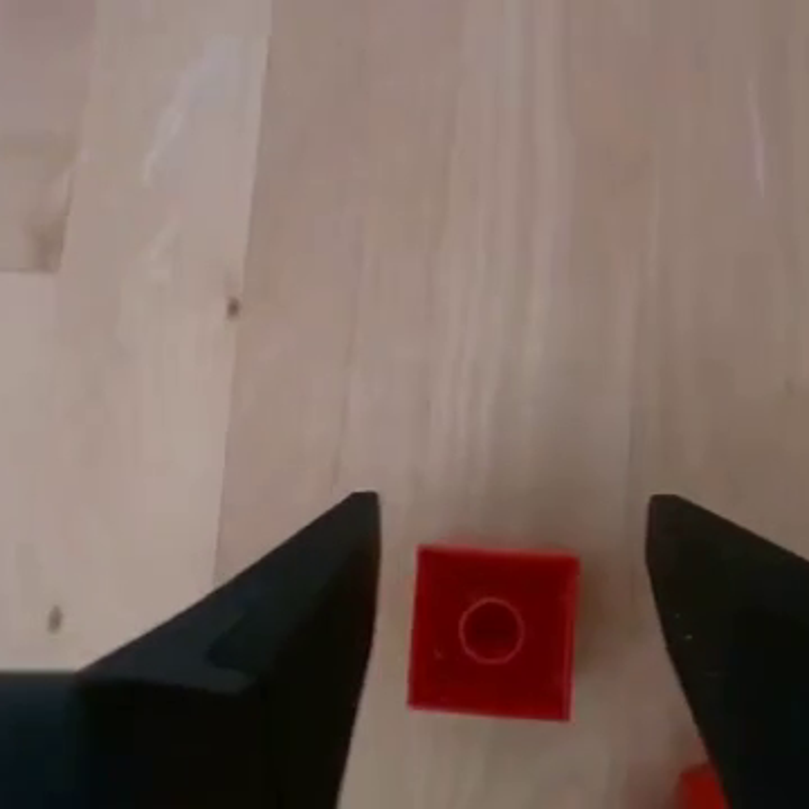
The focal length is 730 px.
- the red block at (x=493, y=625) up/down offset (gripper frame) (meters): down: 0.03
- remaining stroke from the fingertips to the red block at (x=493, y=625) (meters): 0.02
